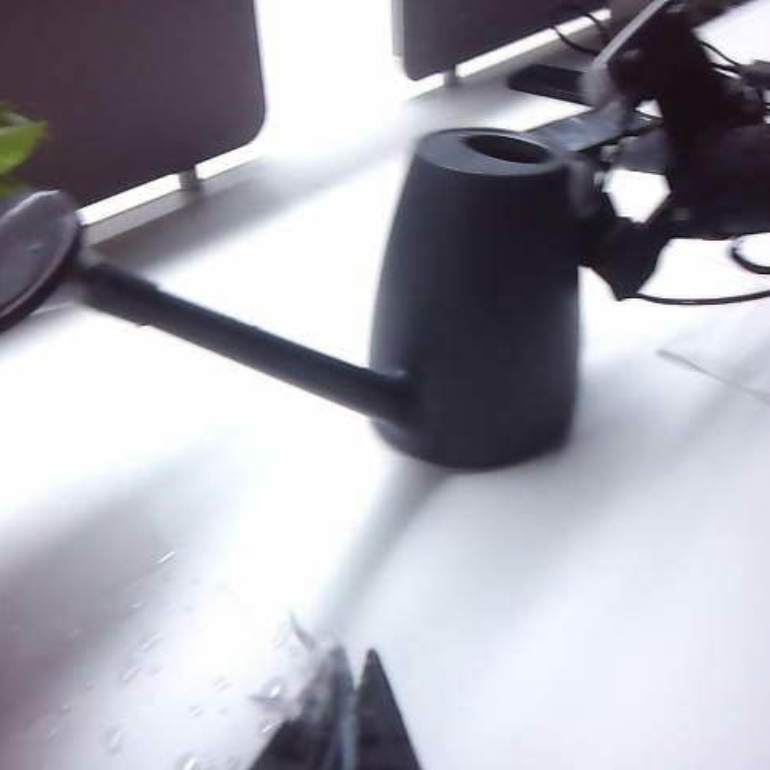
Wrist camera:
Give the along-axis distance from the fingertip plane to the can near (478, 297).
11.5 in
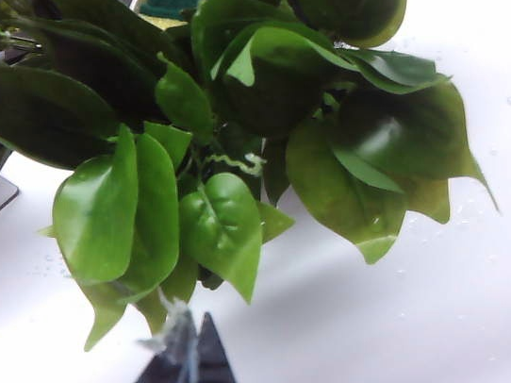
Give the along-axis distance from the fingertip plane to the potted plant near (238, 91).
3.5 in
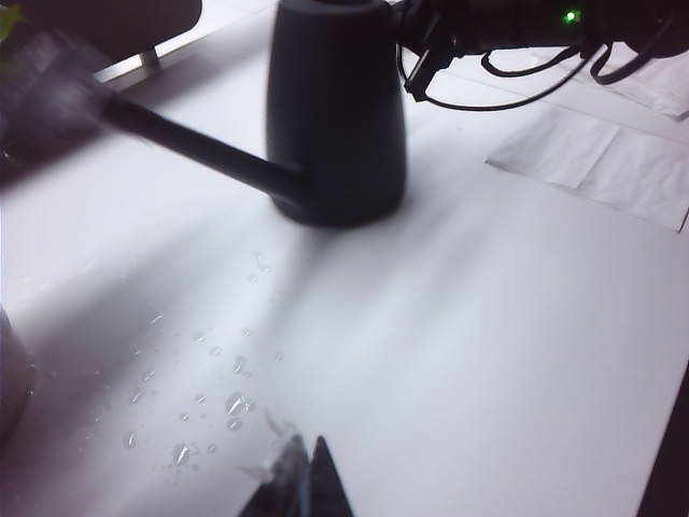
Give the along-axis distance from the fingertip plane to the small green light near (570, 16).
12.7 in
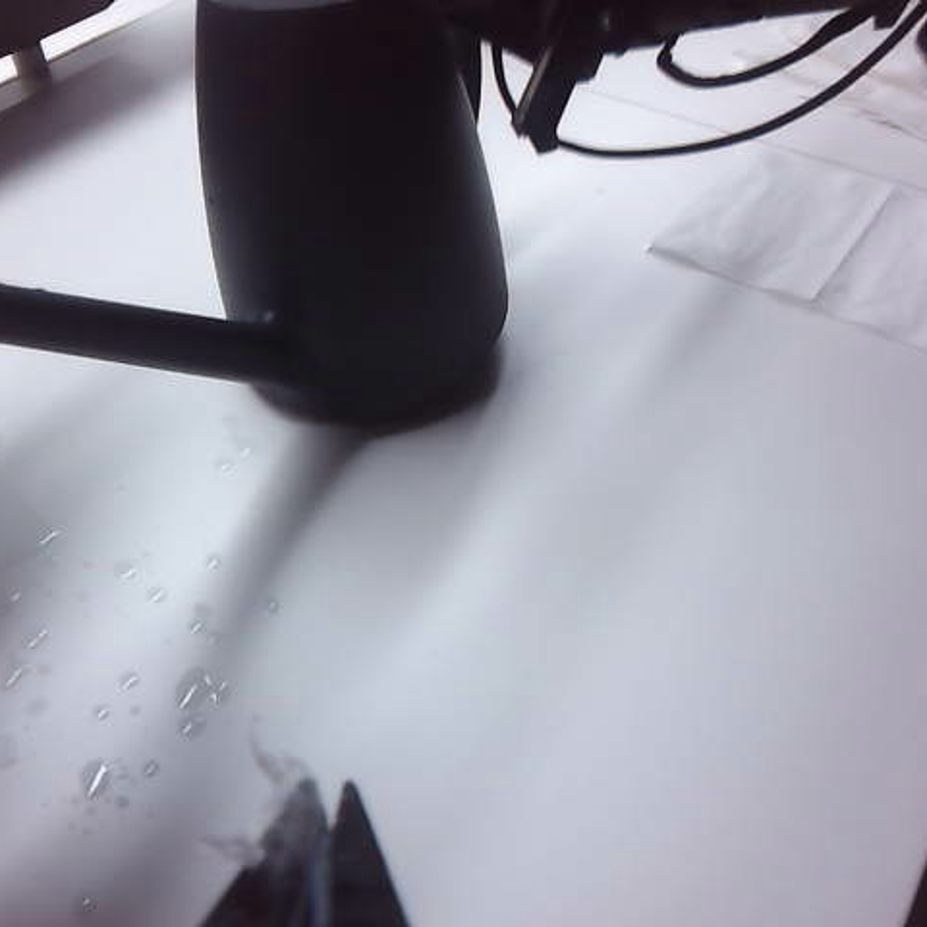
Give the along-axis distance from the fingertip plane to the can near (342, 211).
11.6 in
